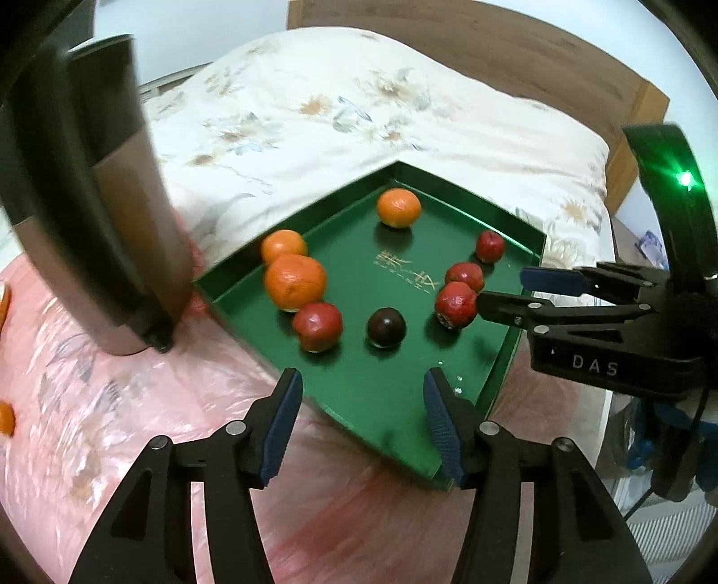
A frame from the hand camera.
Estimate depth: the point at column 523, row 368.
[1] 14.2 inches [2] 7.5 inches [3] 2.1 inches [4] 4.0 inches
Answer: 2
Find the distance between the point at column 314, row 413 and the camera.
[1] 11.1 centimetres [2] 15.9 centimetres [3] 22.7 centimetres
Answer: 2
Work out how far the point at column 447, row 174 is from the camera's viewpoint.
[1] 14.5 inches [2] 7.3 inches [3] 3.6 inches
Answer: 1
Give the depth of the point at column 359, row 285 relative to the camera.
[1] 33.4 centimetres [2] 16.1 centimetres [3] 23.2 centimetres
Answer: 3
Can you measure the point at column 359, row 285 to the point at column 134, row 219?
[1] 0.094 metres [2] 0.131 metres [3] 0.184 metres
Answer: 3
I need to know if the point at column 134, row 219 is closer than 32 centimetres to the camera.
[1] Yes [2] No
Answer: 1
